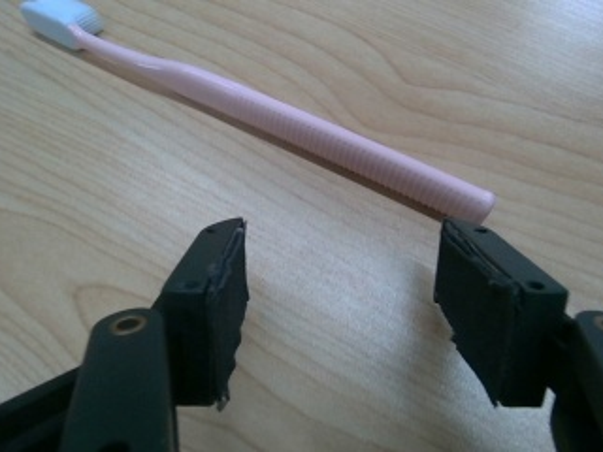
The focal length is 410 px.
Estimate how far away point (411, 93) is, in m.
0.146
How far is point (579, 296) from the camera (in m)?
0.114
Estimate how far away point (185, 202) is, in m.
0.131
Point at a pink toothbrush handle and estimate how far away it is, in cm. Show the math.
Location: (396, 172)
Edges: (274, 134), (287, 105)
Size in pixels = √((287 - 274)² + (134 - 105)²) = 32 px
Real size ≈ 1.0 cm
Distance from the camera = focal length · real size / size in pixels = 410 · 1.0 / 32 = 12.8 cm
